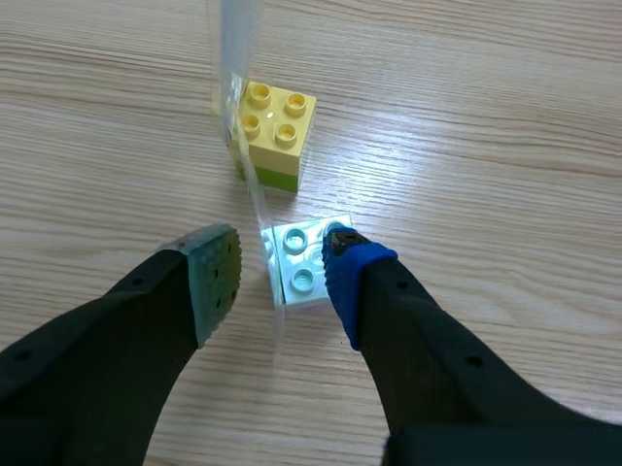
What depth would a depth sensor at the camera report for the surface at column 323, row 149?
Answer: Estimated at 228 millimeters.
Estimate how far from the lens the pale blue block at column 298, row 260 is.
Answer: About 162 millimeters from the camera.
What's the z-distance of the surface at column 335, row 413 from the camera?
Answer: Estimated at 183 millimeters.
